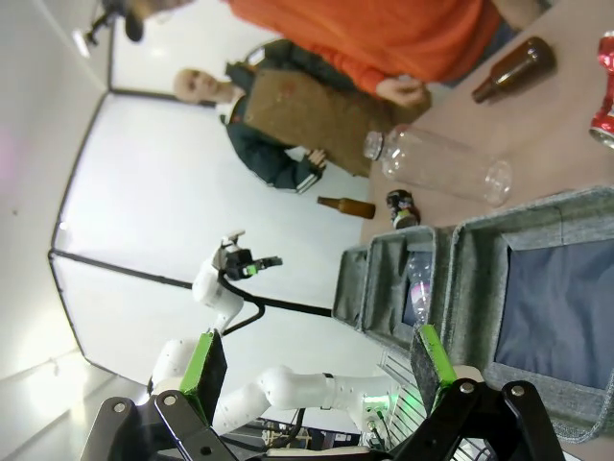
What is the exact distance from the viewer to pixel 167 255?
1429 millimetres

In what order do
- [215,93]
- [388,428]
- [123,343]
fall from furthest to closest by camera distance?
[123,343], [215,93], [388,428]

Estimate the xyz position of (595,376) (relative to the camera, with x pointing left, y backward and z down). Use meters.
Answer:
(-0.290, -0.246, 0.140)

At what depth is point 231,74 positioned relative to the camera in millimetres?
1429

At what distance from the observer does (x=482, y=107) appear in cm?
56.8

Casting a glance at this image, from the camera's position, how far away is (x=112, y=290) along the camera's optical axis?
1.44m

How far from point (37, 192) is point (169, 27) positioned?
1.13 meters

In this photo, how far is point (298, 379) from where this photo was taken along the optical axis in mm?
952

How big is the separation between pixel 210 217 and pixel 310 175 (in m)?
0.47

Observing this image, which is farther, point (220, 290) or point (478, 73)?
point (220, 290)

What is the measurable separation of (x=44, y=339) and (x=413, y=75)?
7.620 feet

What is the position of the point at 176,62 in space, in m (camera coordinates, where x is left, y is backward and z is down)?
(0.670, -1.550, -0.889)

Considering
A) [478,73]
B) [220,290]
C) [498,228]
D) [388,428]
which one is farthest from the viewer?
[220,290]

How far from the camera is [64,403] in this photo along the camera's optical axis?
1.78m

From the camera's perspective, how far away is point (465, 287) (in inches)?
17.61

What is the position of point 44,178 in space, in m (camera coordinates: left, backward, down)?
(1.478, -1.559, -0.332)

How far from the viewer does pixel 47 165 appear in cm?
156.3

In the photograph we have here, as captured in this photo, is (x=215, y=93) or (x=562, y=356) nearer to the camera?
(x=562, y=356)

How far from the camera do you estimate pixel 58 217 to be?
137.8 centimetres

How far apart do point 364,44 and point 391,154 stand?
384 millimetres

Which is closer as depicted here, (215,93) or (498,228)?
(498,228)

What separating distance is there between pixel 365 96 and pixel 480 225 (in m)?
1.09

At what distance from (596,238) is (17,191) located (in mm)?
2127
